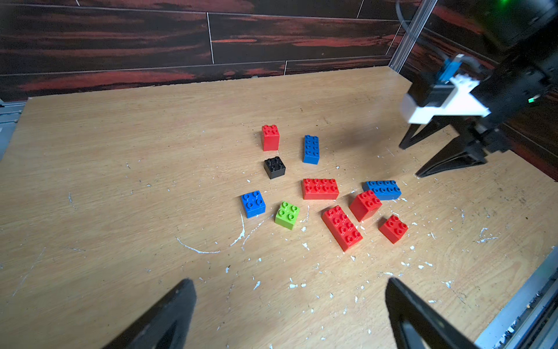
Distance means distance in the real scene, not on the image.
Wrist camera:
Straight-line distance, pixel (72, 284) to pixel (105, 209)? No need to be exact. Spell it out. ten centimetres
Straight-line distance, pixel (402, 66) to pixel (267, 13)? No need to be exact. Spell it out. sixty centimetres
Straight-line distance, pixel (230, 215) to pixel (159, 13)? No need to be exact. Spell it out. forty-four centimetres
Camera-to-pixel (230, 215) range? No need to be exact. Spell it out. thirty-two centimetres
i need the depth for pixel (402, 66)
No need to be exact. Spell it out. eighty centimetres
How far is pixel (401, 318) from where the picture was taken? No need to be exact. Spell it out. eight centimetres
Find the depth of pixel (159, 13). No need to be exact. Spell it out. forty-two centimetres
